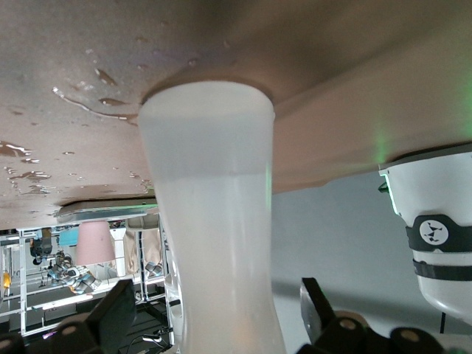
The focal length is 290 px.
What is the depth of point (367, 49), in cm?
11.3
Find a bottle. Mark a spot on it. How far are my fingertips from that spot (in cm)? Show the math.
Where the fingertips would meet: pixel (218, 282), depth ≈ 16.4 cm
Bottle: pixel (214, 221), depth ≈ 12.1 cm
Forward = object depth − fingertip depth = 12.1 − 16.4 = -4.3 cm
Right of the fingertips ≈ 0.1 cm
Down from the fingertips ≈ -4.1 cm
Distance = √(forward² + right² + down²) = √((-4.3)² + 0.1² + (-4.1)²) = 5.9 cm
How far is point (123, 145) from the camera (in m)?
0.21
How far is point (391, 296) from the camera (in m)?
1.30
